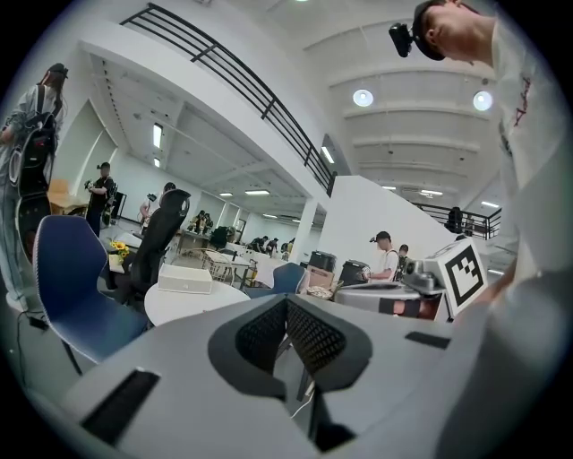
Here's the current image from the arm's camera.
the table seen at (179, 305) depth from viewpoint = 0.4 meters
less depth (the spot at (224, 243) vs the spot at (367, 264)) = the spot at (367, 264)
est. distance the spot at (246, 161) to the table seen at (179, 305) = 3.3 meters
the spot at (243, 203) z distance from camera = 5.5 meters
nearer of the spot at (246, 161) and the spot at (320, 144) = the spot at (246, 161)
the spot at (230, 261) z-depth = 2.0 meters
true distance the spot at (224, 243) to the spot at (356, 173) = 7.0 meters
